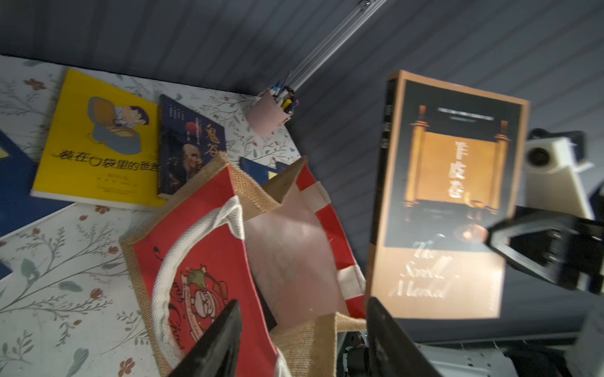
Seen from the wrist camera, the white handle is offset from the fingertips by seven centimetres left.
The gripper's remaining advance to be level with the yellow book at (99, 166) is twenty-three centimetres.
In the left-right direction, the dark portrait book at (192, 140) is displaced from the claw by twenty-three centimetres left.
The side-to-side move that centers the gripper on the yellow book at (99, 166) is thirty centimetres left.
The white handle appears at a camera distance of nineteen centimetres.
